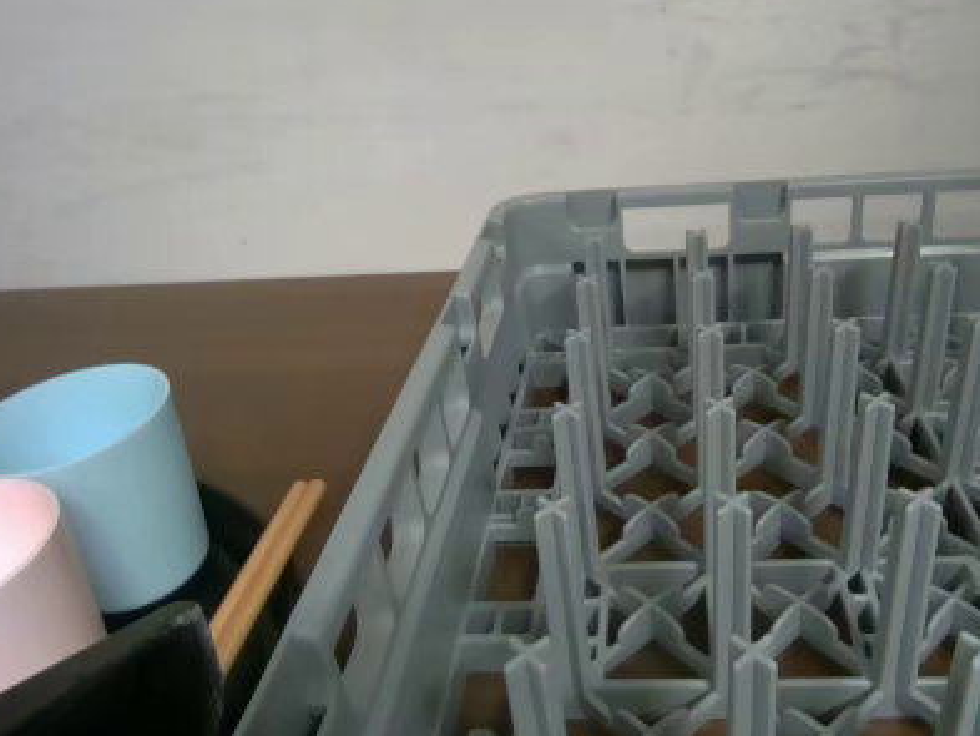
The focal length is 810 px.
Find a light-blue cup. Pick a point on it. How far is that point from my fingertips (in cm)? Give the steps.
Where the fingertips would meet: pixel (597, 648), depth ~ 9.5 cm
Light-blue cup: pixel (133, 537), depth ~ 32.2 cm
Forward = object depth - fingertip depth = 32.2 - 9.5 = 22.7 cm
Right of the fingertips ~ -18.6 cm
Down from the fingertips ~ 4.0 cm
Distance = sqrt(forward**2 + right**2 + down**2) = sqrt(22.7**2 + (-18.6)**2 + 4.0**2) = 29.6 cm
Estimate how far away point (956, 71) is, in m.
0.56
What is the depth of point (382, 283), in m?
0.65
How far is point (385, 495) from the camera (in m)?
0.24
